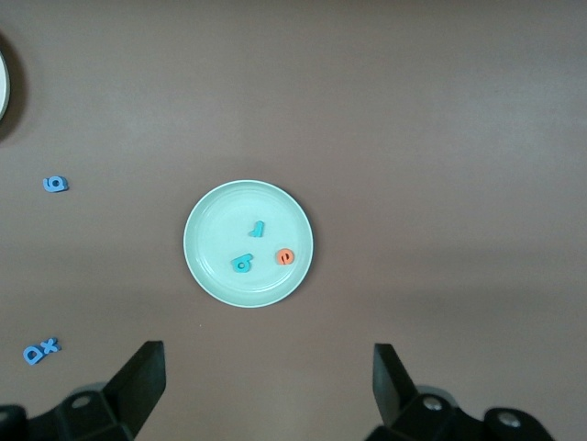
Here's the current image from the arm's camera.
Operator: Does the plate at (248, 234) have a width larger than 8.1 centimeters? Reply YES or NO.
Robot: YES
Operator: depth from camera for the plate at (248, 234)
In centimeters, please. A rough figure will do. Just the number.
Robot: 56
